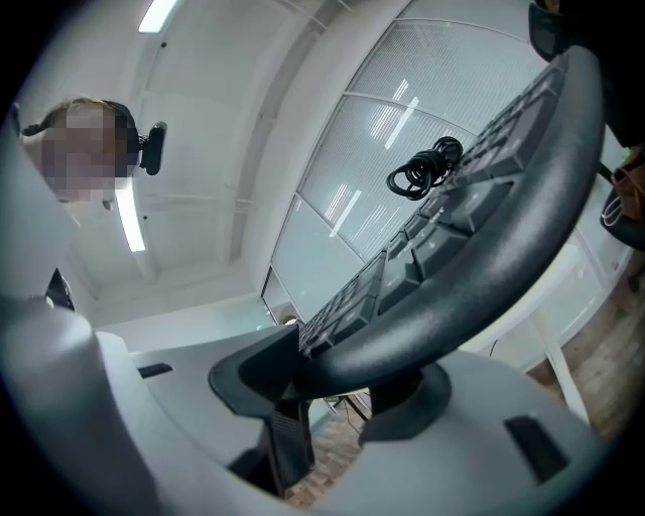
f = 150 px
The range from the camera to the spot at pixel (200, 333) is 179.7 cm.
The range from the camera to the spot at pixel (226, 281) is 261.7 cm.
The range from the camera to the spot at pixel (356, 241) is 117.0 cm.
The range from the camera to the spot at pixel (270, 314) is 248.8 cm.
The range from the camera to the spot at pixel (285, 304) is 215.1 cm.
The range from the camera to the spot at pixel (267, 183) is 197.0 cm.
